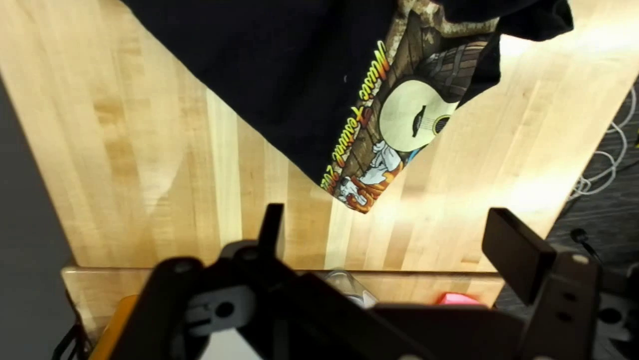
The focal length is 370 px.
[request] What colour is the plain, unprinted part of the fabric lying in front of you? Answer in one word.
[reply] Black
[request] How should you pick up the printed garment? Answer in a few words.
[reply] Pinch a fold and lift gently.
[request] I wonder if the point at [219, 235] is further away from the camera than the brightly printed yellow-and-brown panel at [399, 117]. (Y/N)
[reply] Y
[request] Can you tell how far the point at [158, 138] is from the camera, in centimetres?
[reply] From where the picture was taken, the point at [158, 138] is about 35.9 centimetres away.
[request] What's the as-the-crow-flies distance from the brightly printed yellow-and-brown panel at [399, 117] to the point at [97, 137], in centimetres?
[reply] The point at [97, 137] lies at a distance from the brightly printed yellow-and-brown panel at [399, 117] of about 28.4 centimetres.
[request] Does the point at [97, 137] fall at a range of less than 50 centimetres from the camera? (Y/N)
[reply] Y
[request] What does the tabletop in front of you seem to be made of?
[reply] It seems to be made of light-coloured wood strips joined together.
